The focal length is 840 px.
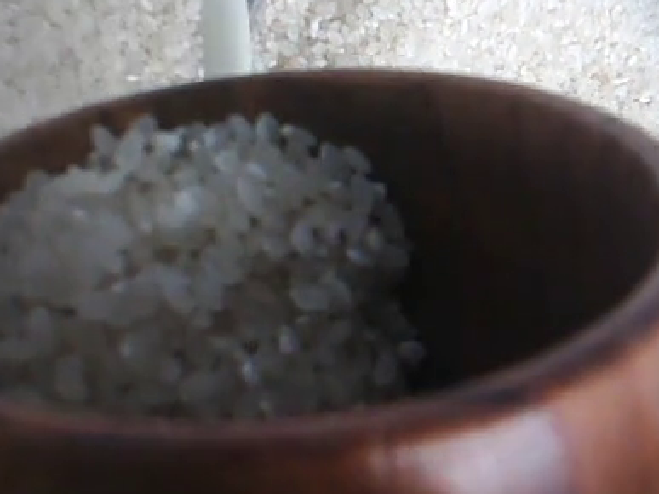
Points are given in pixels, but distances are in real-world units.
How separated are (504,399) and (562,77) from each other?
234 millimetres

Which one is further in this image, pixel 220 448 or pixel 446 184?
pixel 446 184

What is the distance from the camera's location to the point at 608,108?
11.51 inches

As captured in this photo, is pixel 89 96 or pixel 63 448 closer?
pixel 63 448

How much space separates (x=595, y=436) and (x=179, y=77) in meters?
0.142

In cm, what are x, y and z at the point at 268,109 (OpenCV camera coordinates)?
(-0.8, -1.9, 11.3)

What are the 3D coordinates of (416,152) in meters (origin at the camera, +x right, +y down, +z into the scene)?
(0.011, -0.012, 0.110)

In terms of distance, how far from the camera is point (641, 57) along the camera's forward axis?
29.7 centimetres

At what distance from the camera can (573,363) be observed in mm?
61

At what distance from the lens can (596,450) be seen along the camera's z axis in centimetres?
6.2

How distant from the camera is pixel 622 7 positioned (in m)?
0.286

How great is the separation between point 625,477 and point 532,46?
215 millimetres

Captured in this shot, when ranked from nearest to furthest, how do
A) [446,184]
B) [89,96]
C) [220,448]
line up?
[220,448], [446,184], [89,96]

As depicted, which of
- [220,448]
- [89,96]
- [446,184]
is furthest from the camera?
[89,96]

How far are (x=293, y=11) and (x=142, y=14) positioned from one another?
5.0 centimetres

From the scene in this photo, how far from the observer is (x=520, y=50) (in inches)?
10.11

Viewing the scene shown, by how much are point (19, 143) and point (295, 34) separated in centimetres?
12.5

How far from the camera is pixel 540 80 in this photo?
26.8cm

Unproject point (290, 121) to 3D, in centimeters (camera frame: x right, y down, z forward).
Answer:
(-0.5, -1.7, 11.4)

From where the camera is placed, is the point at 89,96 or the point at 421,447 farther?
the point at 89,96

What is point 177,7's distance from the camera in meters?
0.180

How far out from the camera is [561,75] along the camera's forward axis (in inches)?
10.73
